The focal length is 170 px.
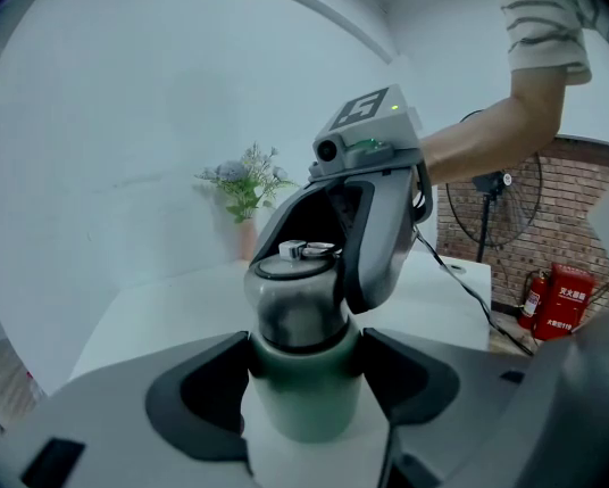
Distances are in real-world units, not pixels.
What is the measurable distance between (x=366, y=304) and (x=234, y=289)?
34.7 centimetres

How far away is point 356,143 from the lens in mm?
128

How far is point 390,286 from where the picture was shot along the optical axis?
0.070 metres

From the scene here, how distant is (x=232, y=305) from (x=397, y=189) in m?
0.314

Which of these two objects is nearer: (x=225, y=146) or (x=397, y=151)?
(x=397, y=151)

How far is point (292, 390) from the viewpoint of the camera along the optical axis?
0.082 m

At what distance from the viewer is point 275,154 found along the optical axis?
410 mm

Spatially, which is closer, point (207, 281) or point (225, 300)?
point (225, 300)

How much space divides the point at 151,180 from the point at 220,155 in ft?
0.692

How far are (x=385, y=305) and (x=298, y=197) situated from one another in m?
0.235

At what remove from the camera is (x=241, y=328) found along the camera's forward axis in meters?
0.237

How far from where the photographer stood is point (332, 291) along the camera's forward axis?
81mm

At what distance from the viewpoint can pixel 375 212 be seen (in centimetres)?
8.5

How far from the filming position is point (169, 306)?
280mm

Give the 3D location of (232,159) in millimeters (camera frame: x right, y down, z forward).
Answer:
(-222, -262, 479)

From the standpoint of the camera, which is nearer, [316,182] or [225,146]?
[316,182]

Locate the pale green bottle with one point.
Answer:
(306, 408)

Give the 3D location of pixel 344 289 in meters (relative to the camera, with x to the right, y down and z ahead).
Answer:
(0.017, 0.019, 0.069)
